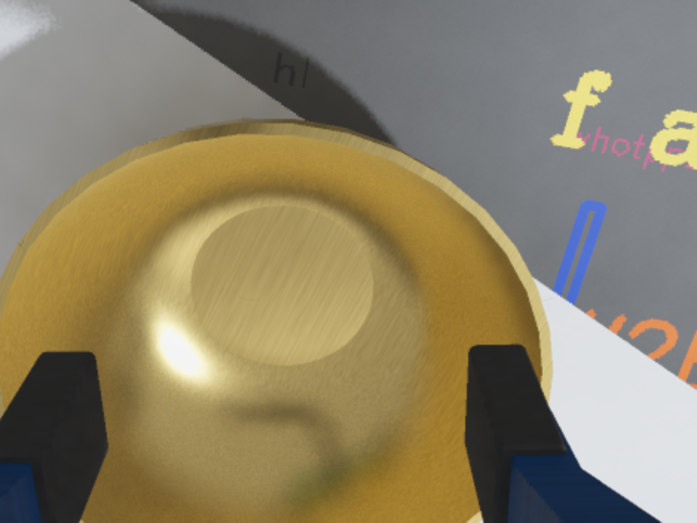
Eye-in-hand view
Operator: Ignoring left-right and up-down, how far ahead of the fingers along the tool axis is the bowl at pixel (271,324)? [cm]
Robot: About 13.1cm.
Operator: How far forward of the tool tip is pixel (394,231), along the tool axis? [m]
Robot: About 0.126m.
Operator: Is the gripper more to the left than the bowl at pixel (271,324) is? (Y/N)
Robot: N.
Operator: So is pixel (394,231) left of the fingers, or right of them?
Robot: Right.
